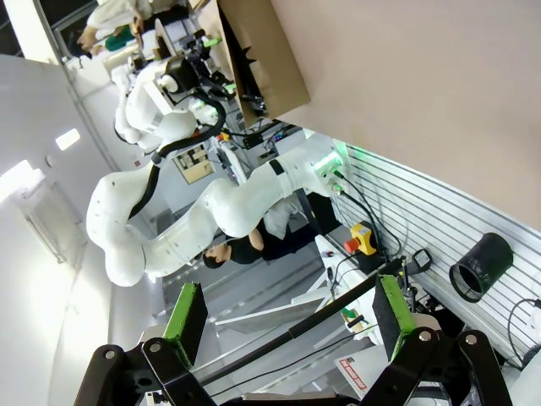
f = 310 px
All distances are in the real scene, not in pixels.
What is the direct line distance between the spot at pixel (43, 354) and the spot at pixel (270, 139)?
241 centimetres
Give the depth of the spot at pixel (43, 354) relative to the camera.
148 centimetres
In this picture, how far from the camera is the spot at pixel (375, 151)?
43 centimetres
Let me check the distance from the spot at pixel (375, 151) to the spot at pixel (92, 77).
614 centimetres
Give me the depth of the spot at pixel (366, 311).
99 centimetres
Tell me the distance between the spot at pixel (366, 311) and the spot at pixel (45, 129).
409 centimetres
